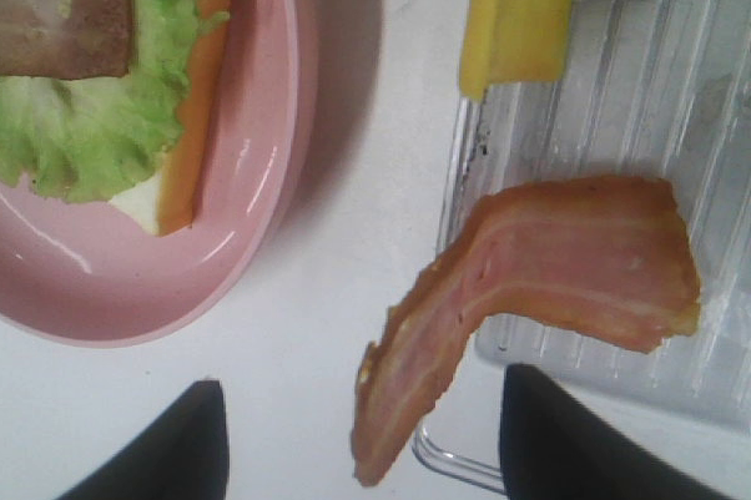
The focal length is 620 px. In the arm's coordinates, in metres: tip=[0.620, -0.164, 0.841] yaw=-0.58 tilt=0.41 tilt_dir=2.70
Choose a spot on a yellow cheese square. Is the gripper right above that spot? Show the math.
Yellow cheese square: pixel (518, 26)
Spot straight below the gripper: (367, 394)
Offset right in the picture ~ 0.013 m
Offset up in the picture ~ 0.068 m
Picture right, in the arm's axes = (cos(yaw), sin(yaw)) = (cos(-0.58), sin(-0.58)) = (0.836, -0.548)
Picture up, in the arm's axes = (-sin(yaw), cos(yaw)) = (0.548, 0.836)
Move = offset right * picture right + offset up * picture up = 0.013 * (0.836, -0.548) + 0.068 * (0.548, 0.836) = (0.048, 0.050) m
Target = tip + move = (0.620, -0.164) + (0.048, 0.050) = (0.668, -0.114) m
Distance to move = sqrt(0.048**2 + 0.050**2) = 0.069 m
Lined up (within 0.02 m)? 0.069 >= 0.02, so no
